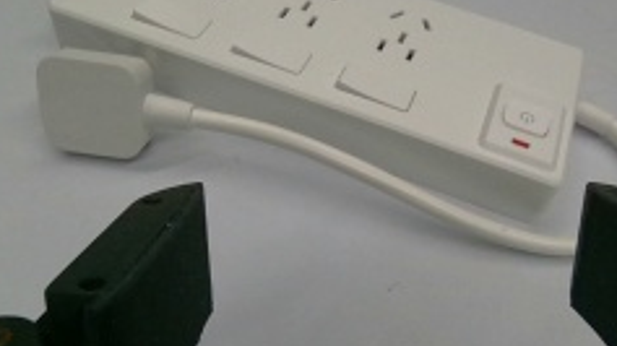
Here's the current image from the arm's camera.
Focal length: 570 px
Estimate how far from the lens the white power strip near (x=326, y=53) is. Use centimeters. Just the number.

22.6

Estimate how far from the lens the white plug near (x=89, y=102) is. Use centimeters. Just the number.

19.7

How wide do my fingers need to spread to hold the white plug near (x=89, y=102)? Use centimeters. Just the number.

3.6

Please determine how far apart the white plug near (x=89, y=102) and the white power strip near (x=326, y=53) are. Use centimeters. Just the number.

9.0

